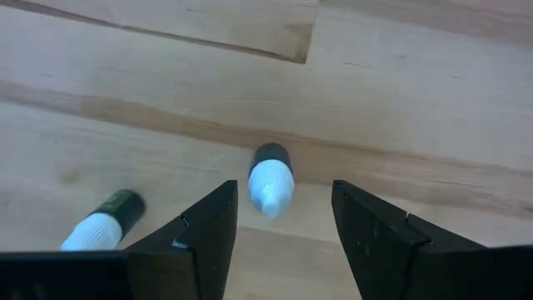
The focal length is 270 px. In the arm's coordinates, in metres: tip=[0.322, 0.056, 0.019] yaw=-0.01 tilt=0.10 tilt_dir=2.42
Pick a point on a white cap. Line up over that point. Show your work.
White cap: pixel (271, 182)
Going straight down, the gripper lands at: (291, 194)
Gap right in the picture ≈ -0.008 m
Gap up in the picture ≈ 0.008 m
Picture right, in the arm's axes = (cos(yaw), sin(yaw)) = (cos(-0.01), sin(-0.01)) = (1.000, -0.010)
Picture up, in the arm's axes = (-sin(yaw), cos(yaw)) = (0.010, 1.000)
Move = gap right · picture right + gap up · picture up = -0.008 · (1.000, -0.010) + 0.008 · (0.010, 1.000) = (-0.008, 0.008) m
New position = tip + move = (0.322, 0.056) + (-0.008, 0.008) = (0.314, 0.064) m
Length of the move = √((-0.008)² + 0.008²) = 0.011 m
Already lined up (within 0.02 m)? 0.011 < 0.02, so yes
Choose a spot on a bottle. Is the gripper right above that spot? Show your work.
Bottle: pixel (98, 232)
Going straight down, the gripper lands at: (291, 194)
Gap right in the picture ≈ -0.081 m
Gap up in the picture ≈ -0.017 m
Picture right, in the arm's axes = (cos(yaw), sin(yaw)) = (cos(-0.01), sin(-0.01)) = (1.000, -0.010)
Picture up, in the arm's axes = (-sin(yaw), cos(yaw)) = (0.010, 1.000)
Move = gap right · picture right + gap up · picture up = -0.081 · (1.000, -0.010) + (-0.017) · (0.010, 1.000) = (-0.081, -0.016) m
New position = tip + move = (0.322, 0.056) + (-0.081, -0.016) = (0.241, 0.040) m
Length of the move = √((-0.081)² + (-0.016)²) = 0.083 m
Lined up (within 0.02 m)? 0.083 ≥ 0.02, so no
